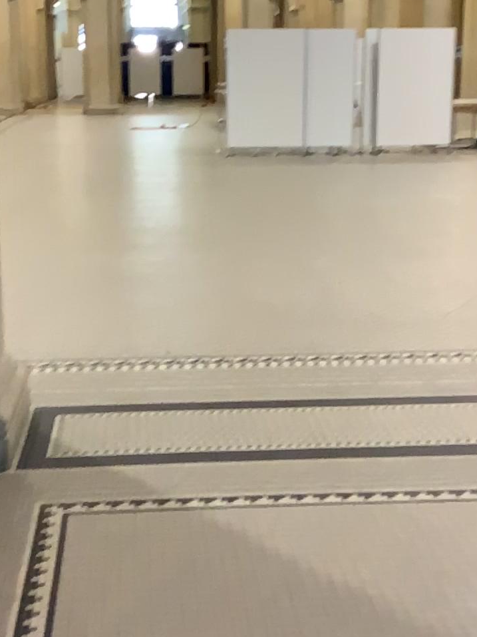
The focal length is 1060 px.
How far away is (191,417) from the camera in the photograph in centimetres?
450

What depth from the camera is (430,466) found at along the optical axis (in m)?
4.02

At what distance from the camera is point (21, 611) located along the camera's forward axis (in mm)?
2955

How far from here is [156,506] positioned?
366 cm

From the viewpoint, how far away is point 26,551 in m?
3.31

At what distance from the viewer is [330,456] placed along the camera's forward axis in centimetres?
411

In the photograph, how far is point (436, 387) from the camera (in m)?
4.87

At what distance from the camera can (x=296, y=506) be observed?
3668mm
